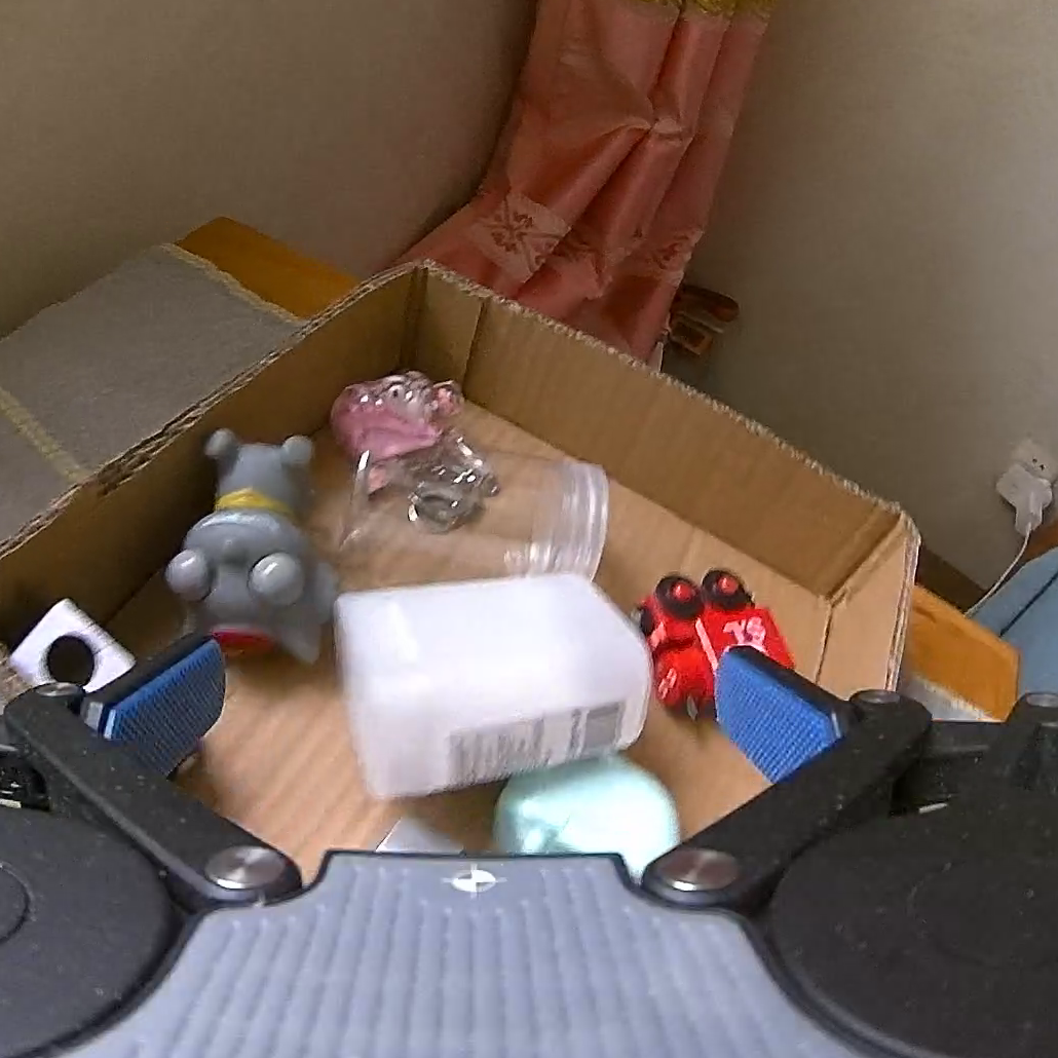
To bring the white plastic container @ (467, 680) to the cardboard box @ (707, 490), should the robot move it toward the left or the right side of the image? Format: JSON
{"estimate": "right"}

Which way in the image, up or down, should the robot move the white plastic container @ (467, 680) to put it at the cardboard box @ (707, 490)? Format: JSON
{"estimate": "up"}

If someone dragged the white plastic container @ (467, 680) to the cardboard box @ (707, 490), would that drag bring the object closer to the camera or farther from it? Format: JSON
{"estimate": "farther"}

